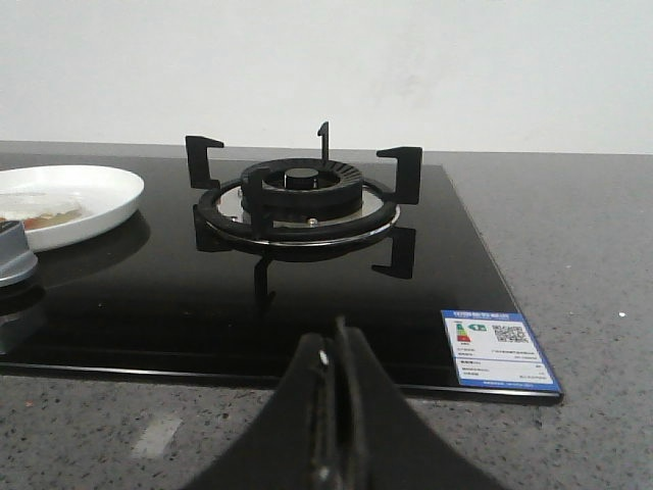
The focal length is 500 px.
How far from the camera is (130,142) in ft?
2.428

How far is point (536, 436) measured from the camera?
21.6 centimetres

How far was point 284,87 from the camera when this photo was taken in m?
0.695

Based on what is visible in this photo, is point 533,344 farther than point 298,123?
No

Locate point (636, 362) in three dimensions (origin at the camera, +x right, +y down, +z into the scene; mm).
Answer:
(163, 67, 264)

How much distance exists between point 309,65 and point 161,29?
0.661 feet

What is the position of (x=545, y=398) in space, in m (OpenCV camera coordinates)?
(0.101, 0.075, 0.231)

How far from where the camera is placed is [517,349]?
0.260 meters

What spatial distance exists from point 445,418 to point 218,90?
1.928 ft

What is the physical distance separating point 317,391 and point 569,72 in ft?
2.313

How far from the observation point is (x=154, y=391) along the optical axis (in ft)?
0.791

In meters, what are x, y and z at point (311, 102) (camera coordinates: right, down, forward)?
(-0.016, -0.182, 0.701)

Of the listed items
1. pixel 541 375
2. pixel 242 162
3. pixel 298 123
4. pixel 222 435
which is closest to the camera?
pixel 222 435

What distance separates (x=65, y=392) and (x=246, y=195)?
0.711 ft

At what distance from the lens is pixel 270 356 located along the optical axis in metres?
0.257

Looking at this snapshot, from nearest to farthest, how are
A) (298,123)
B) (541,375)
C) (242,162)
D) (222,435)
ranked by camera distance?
(222,435) → (541,375) → (242,162) → (298,123)

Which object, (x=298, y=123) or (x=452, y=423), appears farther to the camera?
(x=298, y=123)

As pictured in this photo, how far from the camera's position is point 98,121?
28.74 inches

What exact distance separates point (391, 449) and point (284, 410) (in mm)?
19

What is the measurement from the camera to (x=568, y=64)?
26.04 inches

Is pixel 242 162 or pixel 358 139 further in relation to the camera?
pixel 358 139

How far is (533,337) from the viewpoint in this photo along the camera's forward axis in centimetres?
27.1

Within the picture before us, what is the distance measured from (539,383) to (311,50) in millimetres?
550
